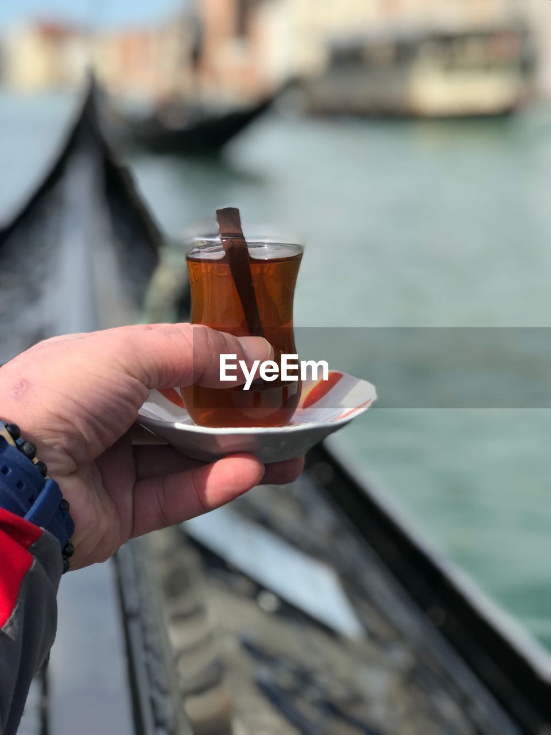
Please report the distance between the lens and the glass rim.
a. 197.6 inches b. 50.2 inches c. 25.3 inches d. 99.6 inches
c.
How distant is the white saucer at (270,438) from the glass rim at (251,243)?
a. 28.0 inches b. 14.5 inches c. 7.5 inches d. 3.9 inches
d.
What depth would a depth sensor at the camera report for the white saucer?
a. 11.6 inches b. 23.9 inches c. 5.6 inches d. 49.1 inches
b.
